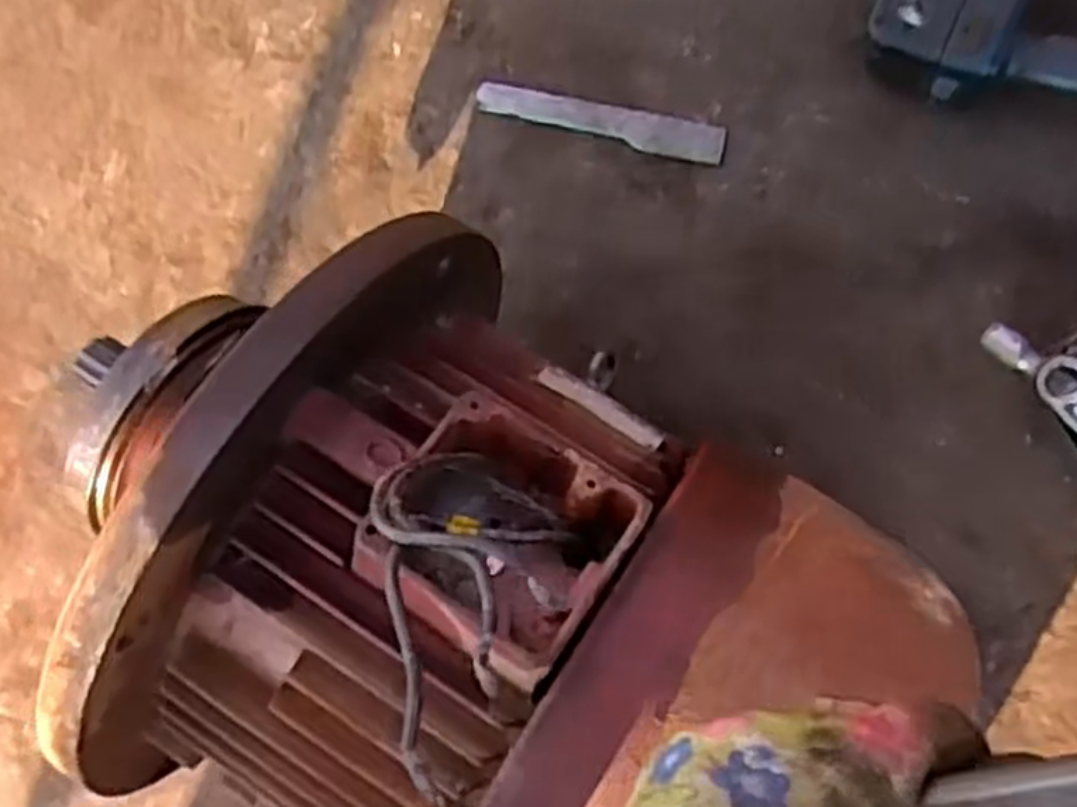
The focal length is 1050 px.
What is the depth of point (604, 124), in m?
0.766
